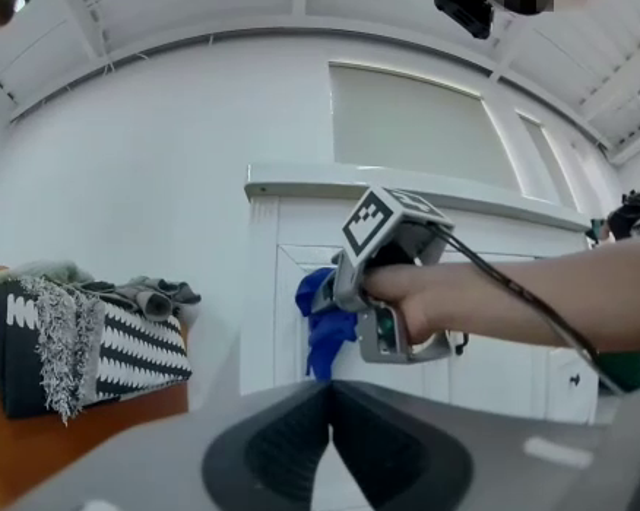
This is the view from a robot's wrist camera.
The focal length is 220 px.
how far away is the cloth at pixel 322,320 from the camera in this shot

Approx. 10.9 inches.

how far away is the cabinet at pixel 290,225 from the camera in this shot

Approx. 14.2 inches.

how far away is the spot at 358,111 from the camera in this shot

Approx. 53.7 inches.

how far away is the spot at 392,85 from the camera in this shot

Approx. 59.6 inches.

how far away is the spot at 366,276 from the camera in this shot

Approx. 8.1 inches.

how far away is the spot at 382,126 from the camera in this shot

Approx. 52.6 inches.

